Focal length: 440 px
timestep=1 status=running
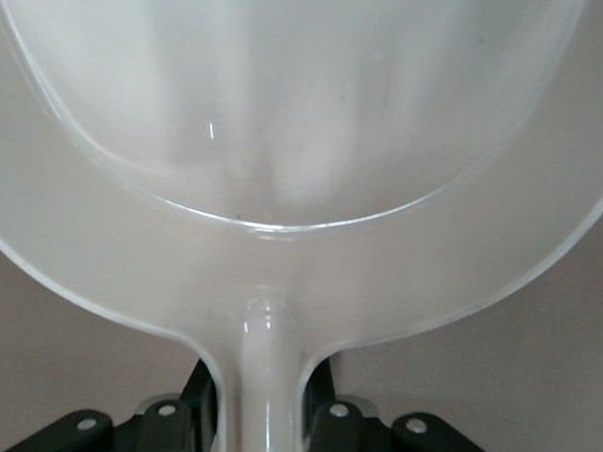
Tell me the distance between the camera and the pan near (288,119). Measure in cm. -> 16.3 cm
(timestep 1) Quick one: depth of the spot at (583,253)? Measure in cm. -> 18.7 cm
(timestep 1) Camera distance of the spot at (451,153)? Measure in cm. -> 16.2 cm
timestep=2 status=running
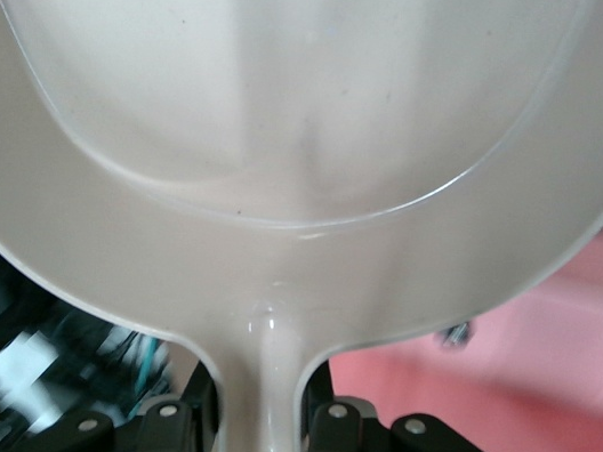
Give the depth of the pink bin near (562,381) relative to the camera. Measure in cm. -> 45.4 cm
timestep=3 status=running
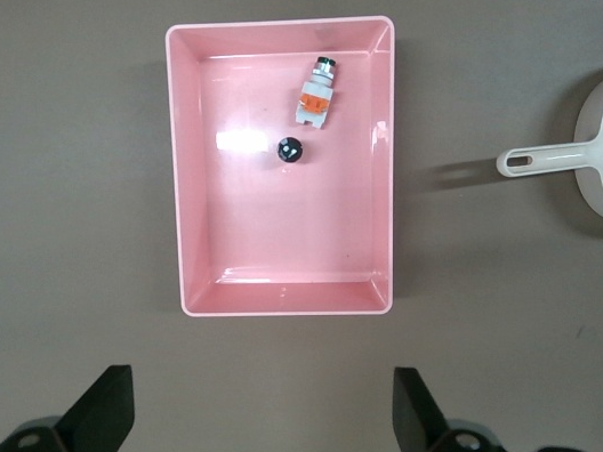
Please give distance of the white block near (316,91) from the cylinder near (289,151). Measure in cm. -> 7.9 cm
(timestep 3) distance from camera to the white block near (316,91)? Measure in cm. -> 53.4 cm
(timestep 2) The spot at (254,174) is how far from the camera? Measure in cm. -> 17.3 cm
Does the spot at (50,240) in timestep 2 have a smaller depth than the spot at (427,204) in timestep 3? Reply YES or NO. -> YES
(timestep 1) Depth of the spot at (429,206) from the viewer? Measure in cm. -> 16.5 cm
